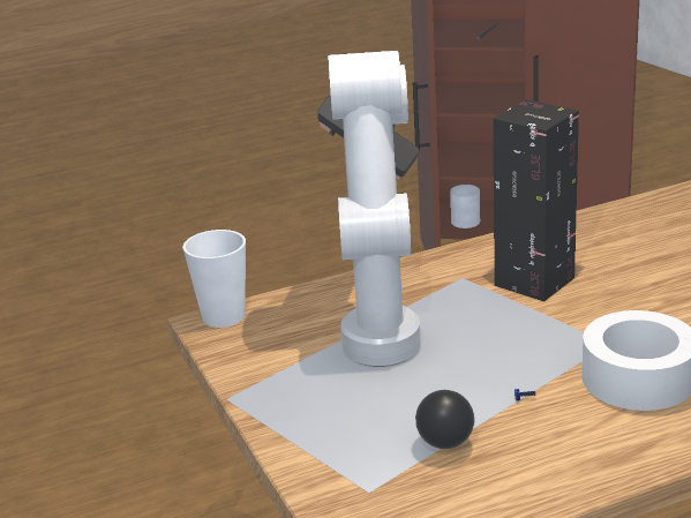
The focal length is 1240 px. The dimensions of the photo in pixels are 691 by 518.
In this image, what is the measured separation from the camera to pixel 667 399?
1.23 meters

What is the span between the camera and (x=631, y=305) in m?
1.41

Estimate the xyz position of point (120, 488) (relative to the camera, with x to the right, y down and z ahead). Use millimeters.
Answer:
(-449, 458, 2476)

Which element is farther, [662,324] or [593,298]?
[593,298]

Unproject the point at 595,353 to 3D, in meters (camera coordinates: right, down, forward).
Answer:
(0.251, 0.095, 1.241)

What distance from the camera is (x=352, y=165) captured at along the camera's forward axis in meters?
1.27

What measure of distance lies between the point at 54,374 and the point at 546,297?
1714 millimetres

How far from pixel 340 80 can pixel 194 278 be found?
1.000 feet

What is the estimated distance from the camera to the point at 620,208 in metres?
1.64

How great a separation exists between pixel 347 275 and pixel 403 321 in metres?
0.19

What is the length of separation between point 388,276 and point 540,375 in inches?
7.50

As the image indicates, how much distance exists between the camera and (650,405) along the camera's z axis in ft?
4.03

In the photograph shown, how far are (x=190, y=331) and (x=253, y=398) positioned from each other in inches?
6.53

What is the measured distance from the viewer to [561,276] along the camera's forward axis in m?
1.45

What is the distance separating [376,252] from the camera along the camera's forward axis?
1279 mm

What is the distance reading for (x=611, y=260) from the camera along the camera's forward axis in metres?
1.51

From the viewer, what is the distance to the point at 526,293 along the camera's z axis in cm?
144.5

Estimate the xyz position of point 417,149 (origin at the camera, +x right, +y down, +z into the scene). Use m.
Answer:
(0.089, -0.137, 1.552)

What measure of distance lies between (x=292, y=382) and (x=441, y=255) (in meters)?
0.32
